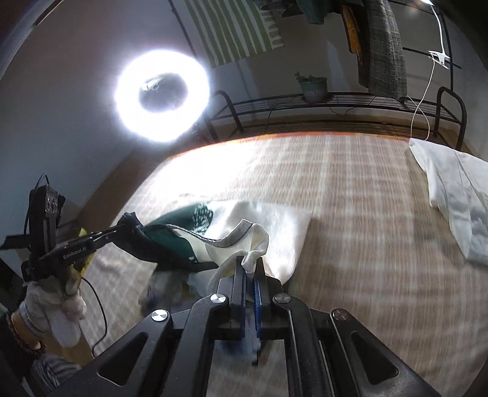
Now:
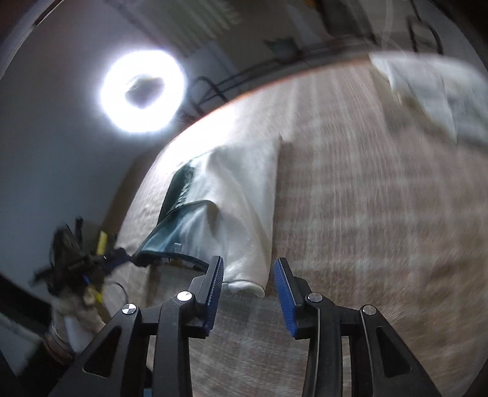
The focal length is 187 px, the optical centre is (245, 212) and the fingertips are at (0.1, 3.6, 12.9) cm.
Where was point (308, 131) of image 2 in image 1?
[339, 218]
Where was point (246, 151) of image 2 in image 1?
[274, 220]
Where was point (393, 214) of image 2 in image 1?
[396, 331]
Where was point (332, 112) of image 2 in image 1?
[366, 201]
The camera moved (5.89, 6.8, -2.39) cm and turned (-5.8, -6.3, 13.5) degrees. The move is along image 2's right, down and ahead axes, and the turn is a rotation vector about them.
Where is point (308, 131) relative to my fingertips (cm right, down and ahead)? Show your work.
Same point in image 1: (339, 218)
Lens distortion: noticeable, but triangulation still works here
Without the rotation = (339, 218) rotated by (5.8, 6.3, -13.5) degrees = (364, 173)
Parallax in x = 364 - 308 = 56 px
Pixels from centre = 364 - 245 = 119 px
Depth = (focal length * move right - pixels from centre * move ahead) / parallax = (187 * 5.89 - 119 * (-2.39)) / 56 = (1101.43 - (-284.41)) / 56 = 1385.84 / 56 = 24.7 cm
Right of the camera ≈ 9.2 cm
Down from the camera ≈ -11.9 cm
Offset = (right, down, depth) - fingertips = (9.2, -11.9, 24.7) - (0.1, 3.6, 12.9) = (9.1, -15.5, 11.8) cm
Between the fingers? no
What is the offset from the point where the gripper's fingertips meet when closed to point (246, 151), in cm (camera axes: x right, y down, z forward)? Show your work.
Same point in image 1: (274, 220)
Lens distortion: small
Without the rotation = (274, 220) rotated by (5.8, 6.3, -13.5) degrees = (294, 192)
Parallax in x = 294 - 246 = 48 px
Pixels from centre = 294 - 245 = 49 px
Depth = (focal length * move right - pixels from centre * move ahead) / parallax = (187 * 5.89 - 49 * (-2.39)) / 48 = (1101.43 - (-117.11)) / 48 = 1218.54 / 48 = 25.4 cm
Right of the camera ≈ 0.1 cm
Down from the camera ≈ -8.5 cm
Offset = (right, down, depth) - fingertips = (0.1, -8.5, 25.4) - (0.1, 3.6, 12.9) = (0.0, -12.1, 12.5) cm
Between the fingers? no
